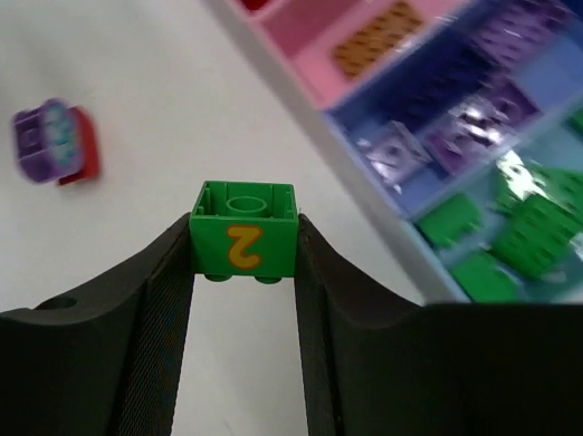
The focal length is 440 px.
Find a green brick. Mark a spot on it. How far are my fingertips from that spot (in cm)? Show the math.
Where the fingertips would meet: at (245, 223), depth ~ 14.9 cm
Green brick: at (242, 223), depth ~ 12.6 cm
Ahead = object depth - fingertip depth = 12.6 - 14.9 = -2.3 cm
Right of the fingertips ~ 0.0 cm
Down from the fingertips ~ -0.3 cm
Straight-line distance = sqrt(ahead**2 + right**2 + down**2) = sqrt((-2.3)**2 + 0.0**2 + (-0.3)**2) = 2.3 cm
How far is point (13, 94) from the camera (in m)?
0.428
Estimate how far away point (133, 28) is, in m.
0.390
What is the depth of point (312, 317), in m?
0.091
